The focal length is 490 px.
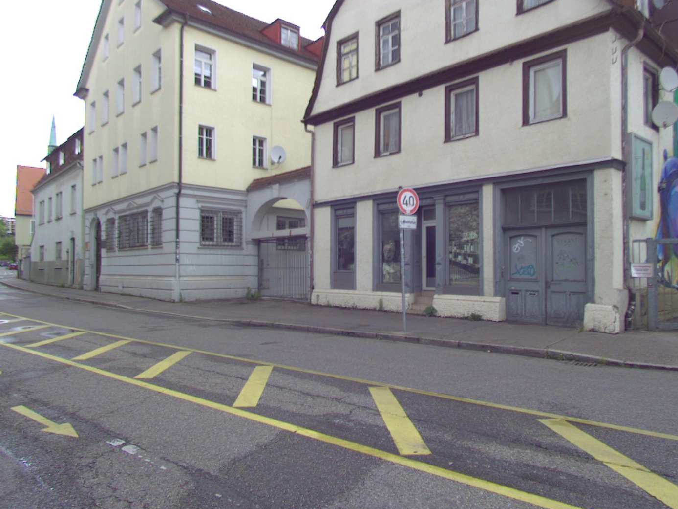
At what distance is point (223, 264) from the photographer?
801 inches

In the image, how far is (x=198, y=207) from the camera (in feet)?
64.3

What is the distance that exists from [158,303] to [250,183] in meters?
6.19

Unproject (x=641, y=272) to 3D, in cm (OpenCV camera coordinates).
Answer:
(665, 38, 1077)

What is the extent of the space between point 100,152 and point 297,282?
12434 mm

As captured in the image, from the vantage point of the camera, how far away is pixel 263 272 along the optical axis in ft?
69.9

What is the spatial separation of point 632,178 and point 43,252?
37.7m

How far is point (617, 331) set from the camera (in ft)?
33.3

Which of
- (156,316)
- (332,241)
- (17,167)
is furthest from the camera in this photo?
(17,167)

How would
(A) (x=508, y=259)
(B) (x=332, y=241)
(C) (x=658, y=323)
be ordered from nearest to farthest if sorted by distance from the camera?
1. (C) (x=658, y=323)
2. (A) (x=508, y=259)
3. (B) (x=332, y=241)

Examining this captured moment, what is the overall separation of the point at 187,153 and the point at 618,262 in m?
15.3

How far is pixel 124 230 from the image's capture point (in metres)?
23.4

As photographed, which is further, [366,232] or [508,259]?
[366,232]

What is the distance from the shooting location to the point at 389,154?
15.3 metres

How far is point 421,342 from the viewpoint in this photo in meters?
10.1

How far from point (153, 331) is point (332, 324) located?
4.33 metres

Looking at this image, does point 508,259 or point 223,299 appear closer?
point 508,259

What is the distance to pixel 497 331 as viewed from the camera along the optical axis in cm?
1086

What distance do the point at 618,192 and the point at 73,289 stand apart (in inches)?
1103

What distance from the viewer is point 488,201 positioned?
12.7 metres

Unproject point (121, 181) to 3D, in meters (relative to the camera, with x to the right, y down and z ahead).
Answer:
(-10.25, -3.34, 22.89)

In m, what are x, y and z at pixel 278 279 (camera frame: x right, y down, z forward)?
(-2.76, 1.12, 22.22)

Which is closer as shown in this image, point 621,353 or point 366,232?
point 621,353
